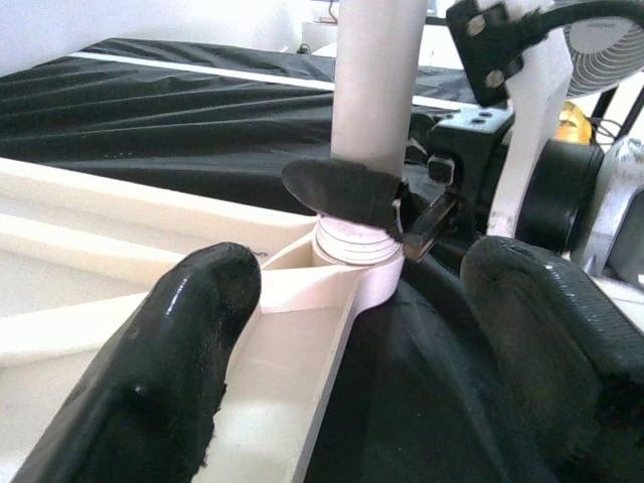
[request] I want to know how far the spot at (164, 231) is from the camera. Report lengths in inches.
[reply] 12.0 in from the camera.
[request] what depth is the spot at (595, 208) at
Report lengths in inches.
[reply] Estimated at 5.4 in.
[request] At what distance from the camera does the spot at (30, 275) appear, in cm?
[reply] It's roughly 26.4 cm from the lens.
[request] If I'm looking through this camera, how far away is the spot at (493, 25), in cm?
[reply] The spot at (493, 25) sits about 12.3 cm away.
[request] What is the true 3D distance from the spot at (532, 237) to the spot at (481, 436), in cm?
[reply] 11.2 cm
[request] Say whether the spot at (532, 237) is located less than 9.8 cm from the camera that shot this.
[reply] no
